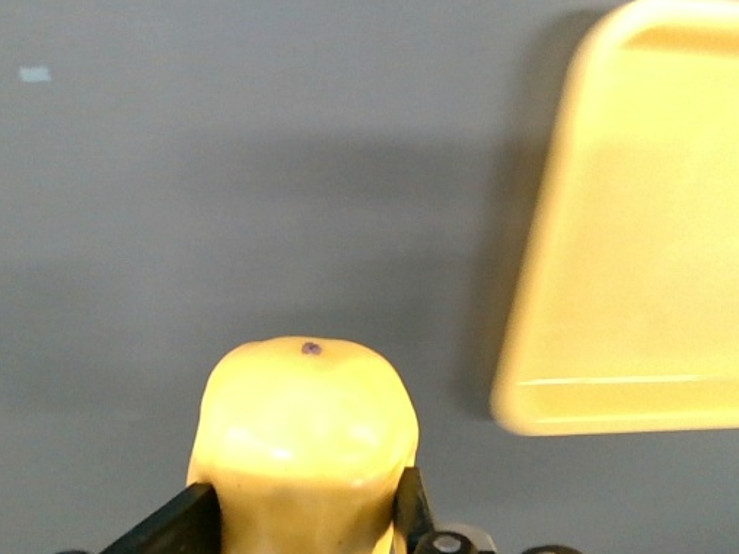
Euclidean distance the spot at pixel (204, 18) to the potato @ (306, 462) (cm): 22
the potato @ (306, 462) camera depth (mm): 134
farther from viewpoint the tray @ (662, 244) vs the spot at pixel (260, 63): tray @ (662, 244)
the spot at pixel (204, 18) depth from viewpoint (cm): 27
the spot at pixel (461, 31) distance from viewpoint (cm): 29
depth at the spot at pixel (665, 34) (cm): 30
